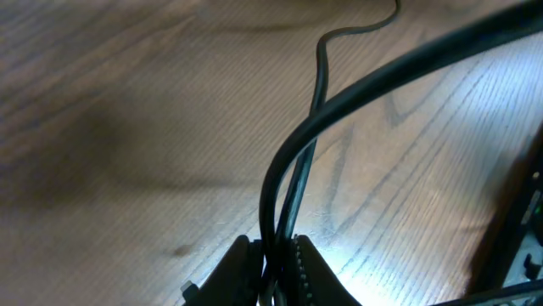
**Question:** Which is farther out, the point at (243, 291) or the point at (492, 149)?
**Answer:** the point at (492, 149)

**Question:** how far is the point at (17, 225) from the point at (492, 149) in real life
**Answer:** 46 cm

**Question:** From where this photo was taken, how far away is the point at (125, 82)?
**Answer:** 23 cm

